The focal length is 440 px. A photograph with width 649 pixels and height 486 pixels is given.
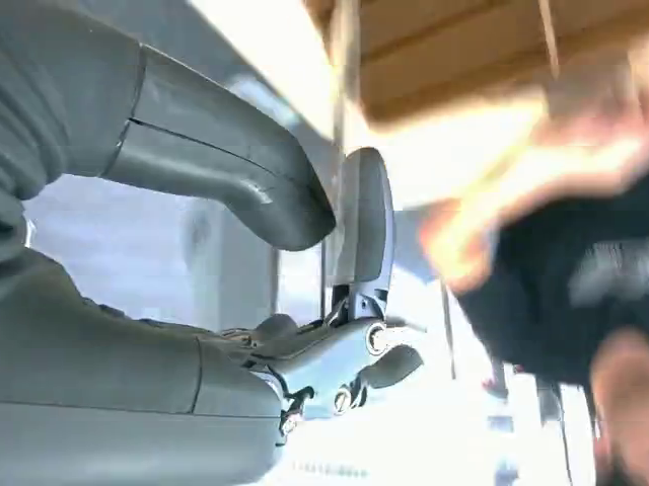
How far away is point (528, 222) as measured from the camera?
2.803 ft

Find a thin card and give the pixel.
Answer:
[344, 90]

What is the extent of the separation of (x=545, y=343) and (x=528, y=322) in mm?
50

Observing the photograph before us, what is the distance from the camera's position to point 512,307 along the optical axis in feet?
2.655

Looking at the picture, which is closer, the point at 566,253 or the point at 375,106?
the point at 375,106

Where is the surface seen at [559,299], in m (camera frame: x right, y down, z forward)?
(0.439, 0.105, 0.809)

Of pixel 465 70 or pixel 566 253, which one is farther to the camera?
pixel 566 253

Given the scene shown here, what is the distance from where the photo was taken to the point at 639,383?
71.5cm

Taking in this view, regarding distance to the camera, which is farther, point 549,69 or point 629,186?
point 629,186

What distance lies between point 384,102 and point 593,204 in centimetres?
74.2

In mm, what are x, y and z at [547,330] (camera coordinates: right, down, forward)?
(419, 165, 814)

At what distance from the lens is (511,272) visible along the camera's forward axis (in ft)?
2.705

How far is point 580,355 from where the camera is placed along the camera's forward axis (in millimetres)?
799

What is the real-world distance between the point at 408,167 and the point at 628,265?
0.529 metres

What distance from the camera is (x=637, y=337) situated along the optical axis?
77.3 cm

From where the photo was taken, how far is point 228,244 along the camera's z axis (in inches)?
51.94

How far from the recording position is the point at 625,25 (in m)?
0.200

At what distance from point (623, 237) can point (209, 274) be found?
3.336ft
